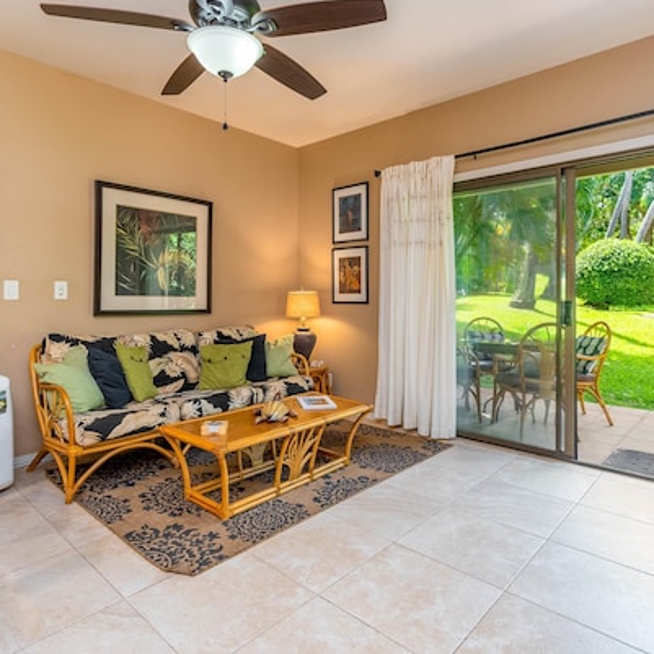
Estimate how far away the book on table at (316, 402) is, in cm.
315.2
